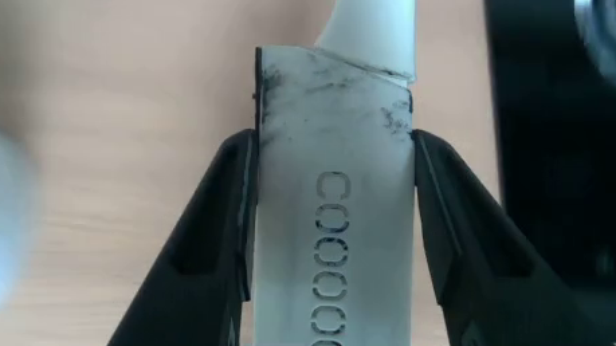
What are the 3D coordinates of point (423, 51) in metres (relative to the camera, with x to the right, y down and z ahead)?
(0.090, -0.095, 0.341)

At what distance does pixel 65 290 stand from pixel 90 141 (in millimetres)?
106

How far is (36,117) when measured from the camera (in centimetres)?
33.1

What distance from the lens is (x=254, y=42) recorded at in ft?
1.153

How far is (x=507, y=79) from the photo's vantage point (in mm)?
327

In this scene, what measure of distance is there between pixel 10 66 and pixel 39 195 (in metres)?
0.125

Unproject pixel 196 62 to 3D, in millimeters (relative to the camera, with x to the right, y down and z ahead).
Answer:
(-88, -88, 346)

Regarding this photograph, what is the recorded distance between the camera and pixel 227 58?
346 millimetres

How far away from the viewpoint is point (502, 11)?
35.3 cm

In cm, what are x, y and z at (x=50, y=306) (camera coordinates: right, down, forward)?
(-16.0, 8.3, 27.5)

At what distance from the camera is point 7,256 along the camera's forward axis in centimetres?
28.0

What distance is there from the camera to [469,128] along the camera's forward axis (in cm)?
31.4

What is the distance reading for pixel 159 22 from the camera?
0.364 m

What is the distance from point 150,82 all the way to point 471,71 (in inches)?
9.72

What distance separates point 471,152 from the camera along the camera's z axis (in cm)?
30.6

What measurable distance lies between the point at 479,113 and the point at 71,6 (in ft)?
1.151

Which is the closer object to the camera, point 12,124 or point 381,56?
point 381,56

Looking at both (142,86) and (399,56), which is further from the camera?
(142,86)

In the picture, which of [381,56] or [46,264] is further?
[46,264]

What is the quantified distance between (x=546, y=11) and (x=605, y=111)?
3.78 inches

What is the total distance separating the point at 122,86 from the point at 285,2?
150 mm
